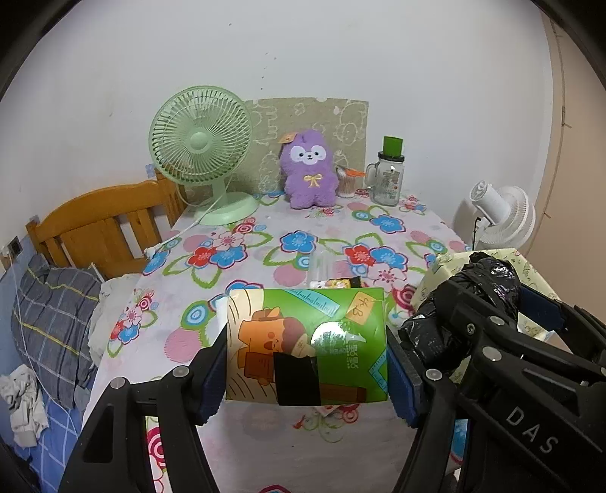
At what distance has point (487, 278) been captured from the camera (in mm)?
103

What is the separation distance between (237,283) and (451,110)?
84.2cm

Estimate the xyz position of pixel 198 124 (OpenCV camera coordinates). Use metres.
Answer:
(-0.201, -0.263, 0.347)

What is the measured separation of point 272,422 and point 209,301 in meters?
0.205

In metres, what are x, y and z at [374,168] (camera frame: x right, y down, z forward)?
(0.187, -0.263, 0.577)

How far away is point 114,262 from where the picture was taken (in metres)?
0.692

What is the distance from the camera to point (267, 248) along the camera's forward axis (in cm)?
44.3

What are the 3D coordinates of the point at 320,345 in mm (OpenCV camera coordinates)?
(6, 33, 91)

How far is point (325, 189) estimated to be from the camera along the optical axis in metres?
0.556

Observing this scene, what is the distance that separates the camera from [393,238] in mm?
466

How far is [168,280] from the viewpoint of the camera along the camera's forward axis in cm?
36.7

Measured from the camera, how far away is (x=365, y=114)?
22.17 inches

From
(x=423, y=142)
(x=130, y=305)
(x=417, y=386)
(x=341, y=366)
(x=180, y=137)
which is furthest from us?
(x=423, y=142)

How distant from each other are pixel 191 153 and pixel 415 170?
2.231 feet

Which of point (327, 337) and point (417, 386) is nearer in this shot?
point (417, 386)

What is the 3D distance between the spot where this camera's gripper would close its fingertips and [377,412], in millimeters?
161

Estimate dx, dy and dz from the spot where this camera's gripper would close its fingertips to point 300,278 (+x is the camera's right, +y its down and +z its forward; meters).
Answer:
(-0.008, -0.013, 0.243)

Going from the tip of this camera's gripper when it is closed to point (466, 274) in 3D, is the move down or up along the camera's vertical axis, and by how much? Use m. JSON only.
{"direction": "up", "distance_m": 0.029}

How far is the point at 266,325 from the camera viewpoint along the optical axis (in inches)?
3.73

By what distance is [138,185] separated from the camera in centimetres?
55.1

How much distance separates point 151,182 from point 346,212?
570mm

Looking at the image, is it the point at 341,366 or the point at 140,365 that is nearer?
the point at 341,366

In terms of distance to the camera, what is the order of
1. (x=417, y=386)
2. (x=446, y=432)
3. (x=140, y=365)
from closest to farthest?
(x=446, y=432), (x=417, y=386), (x=140, y=365)

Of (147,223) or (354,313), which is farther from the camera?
(147,223)

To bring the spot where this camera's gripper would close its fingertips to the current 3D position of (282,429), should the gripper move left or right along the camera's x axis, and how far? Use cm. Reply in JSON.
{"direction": "left", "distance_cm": 2.3}

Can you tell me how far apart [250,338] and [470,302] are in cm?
10.2

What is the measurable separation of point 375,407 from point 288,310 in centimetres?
19.2
